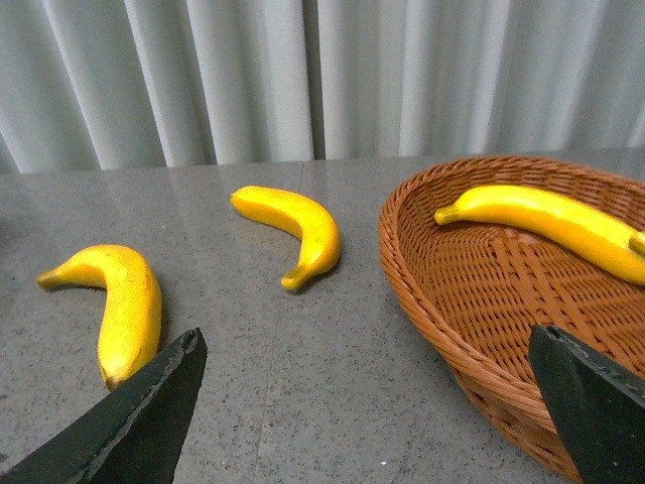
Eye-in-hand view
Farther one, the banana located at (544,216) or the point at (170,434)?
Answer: The banana located at (544,216)
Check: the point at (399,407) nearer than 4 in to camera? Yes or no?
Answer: No
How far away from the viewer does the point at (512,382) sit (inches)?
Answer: About 7.2 in
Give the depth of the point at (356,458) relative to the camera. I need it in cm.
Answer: About 22.7 cm
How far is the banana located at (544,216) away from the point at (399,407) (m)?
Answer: About 0.232 m
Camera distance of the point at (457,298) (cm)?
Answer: About 31.9 cm
